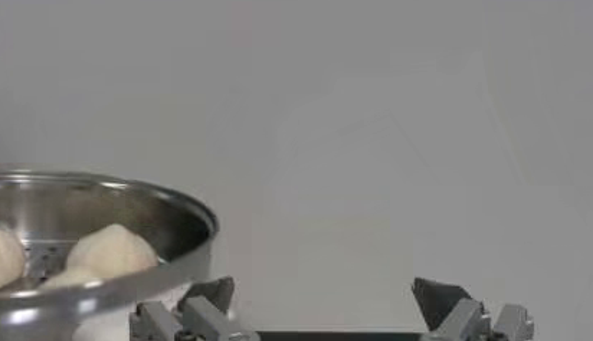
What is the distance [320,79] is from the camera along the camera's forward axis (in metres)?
0.57

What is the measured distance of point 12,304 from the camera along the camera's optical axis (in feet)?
0.78

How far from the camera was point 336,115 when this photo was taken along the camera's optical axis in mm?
566

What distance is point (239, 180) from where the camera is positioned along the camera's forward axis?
0.65 metres

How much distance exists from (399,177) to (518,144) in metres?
0.13

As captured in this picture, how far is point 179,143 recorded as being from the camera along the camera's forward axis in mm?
706

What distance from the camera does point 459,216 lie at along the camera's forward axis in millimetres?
492

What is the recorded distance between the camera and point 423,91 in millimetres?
508

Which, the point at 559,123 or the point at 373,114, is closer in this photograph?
the point at 559,123

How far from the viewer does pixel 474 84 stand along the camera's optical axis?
0.48 metres

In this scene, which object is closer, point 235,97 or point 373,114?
point 373,114

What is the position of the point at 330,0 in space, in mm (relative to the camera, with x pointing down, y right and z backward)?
(-200, 40, -565)

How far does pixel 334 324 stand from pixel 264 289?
109 millimetres

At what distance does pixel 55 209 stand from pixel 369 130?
13.55 inches

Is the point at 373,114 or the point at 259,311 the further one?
the point at 259,311

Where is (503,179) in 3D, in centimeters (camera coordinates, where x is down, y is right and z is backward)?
(0.9, 20.4, -46.7)

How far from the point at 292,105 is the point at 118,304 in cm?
37.6

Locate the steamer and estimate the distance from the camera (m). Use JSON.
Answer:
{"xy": [26, 328], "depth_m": 0.242}
